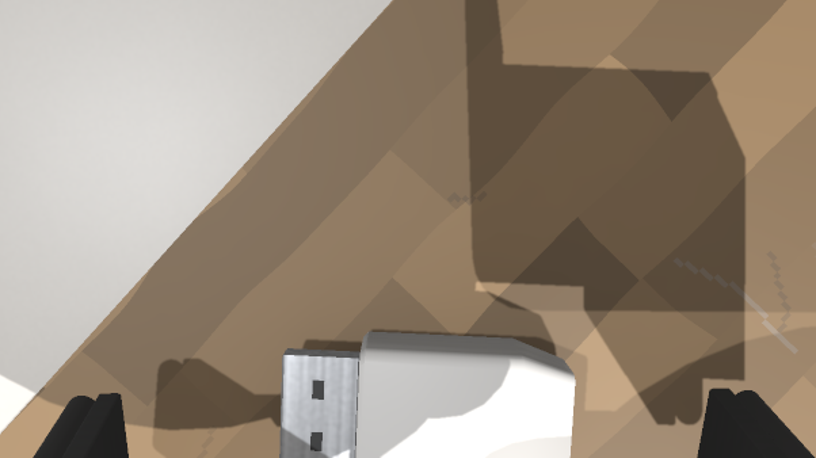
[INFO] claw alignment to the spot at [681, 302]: Right: 3.3 centimetres / up: 1.1 centimetres.
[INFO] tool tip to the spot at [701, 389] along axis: 0.8 centimetres.
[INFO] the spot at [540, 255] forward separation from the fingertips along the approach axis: 1.3 centimetres.
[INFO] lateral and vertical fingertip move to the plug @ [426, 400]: Right: 0.1 centimetres / up: 0.4 centimetres.
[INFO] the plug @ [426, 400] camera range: 8.2 centimetres.
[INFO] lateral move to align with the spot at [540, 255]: Right: 1.6 centimetres.
